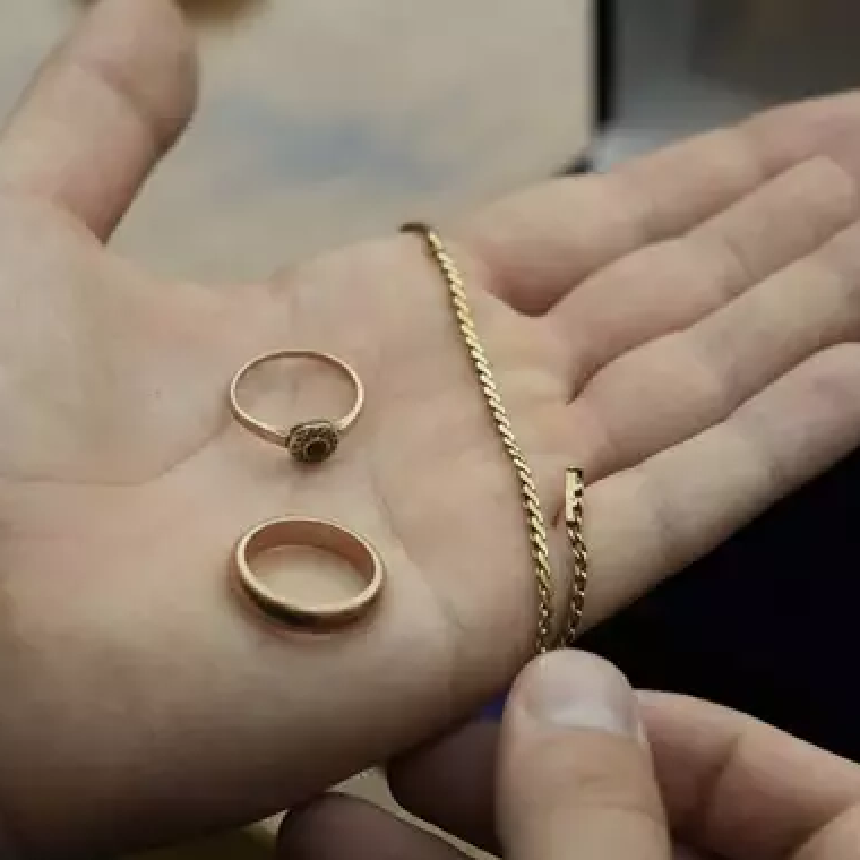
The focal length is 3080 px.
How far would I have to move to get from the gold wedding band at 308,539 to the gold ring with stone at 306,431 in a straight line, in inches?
approx. 0.7 in
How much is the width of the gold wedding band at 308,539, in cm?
approx. 2.2 cm
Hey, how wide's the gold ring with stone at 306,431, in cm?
approx. 1.9 cm
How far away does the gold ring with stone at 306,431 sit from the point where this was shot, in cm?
approx. 46.0 cm
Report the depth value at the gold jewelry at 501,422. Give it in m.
approx. 0.474 m
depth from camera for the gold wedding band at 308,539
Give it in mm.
approx. 453 mm
